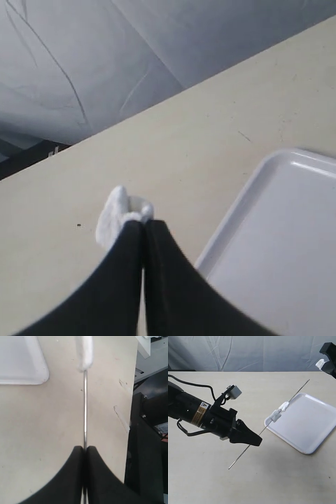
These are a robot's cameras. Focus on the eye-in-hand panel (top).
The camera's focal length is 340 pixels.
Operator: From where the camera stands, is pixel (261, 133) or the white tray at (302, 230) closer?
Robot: the white tray at (302, 230)
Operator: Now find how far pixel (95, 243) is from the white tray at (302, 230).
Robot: 0.274 meters
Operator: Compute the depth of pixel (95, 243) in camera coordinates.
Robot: 0.485 meters
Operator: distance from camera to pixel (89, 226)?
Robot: 0.510 meters
